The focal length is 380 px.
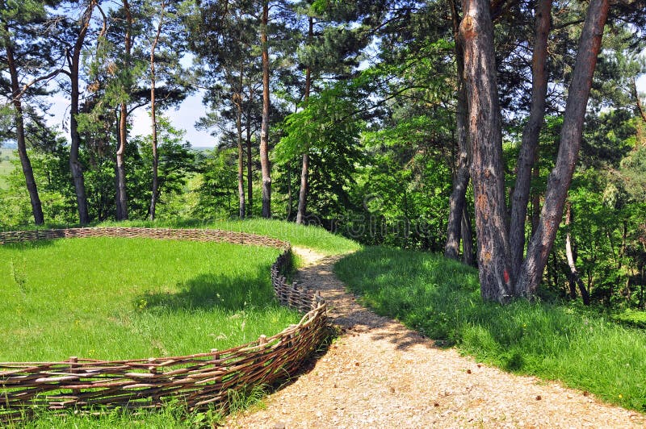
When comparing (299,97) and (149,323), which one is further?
(299,97)

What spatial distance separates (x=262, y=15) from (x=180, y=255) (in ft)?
41.9

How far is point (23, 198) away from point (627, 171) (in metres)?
45.2

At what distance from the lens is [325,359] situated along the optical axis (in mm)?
6035

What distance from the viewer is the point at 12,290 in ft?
33.1

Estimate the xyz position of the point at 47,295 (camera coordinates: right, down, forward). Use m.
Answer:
(-6.96, 2.05, 9.65)

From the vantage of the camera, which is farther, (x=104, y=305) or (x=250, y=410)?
(x=104, y=305)

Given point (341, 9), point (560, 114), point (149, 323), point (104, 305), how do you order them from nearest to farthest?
point (149, 323), point (104, 305), point (341, 9), point (560, 114)

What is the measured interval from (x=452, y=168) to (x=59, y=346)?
16750mm

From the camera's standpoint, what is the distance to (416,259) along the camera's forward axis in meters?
11.3

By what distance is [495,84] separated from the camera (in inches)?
295

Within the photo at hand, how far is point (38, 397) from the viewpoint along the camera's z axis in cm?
404

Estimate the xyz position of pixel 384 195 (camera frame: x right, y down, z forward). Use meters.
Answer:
(4.30, -1.32, 26.61)

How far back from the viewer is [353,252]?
14289 millimetres

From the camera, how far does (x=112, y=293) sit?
9.91 metres

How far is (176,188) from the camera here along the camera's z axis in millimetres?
32969

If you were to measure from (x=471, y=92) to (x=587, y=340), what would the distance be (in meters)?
4.84

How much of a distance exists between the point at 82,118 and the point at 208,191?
1708 centimetres

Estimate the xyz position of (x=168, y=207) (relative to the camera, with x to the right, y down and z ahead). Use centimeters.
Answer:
(-1662, -74, 4109)

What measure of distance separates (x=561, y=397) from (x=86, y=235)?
2079 cm

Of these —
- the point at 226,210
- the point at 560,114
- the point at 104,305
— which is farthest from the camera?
the point at 226,210

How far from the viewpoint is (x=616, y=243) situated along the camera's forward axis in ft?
75.4
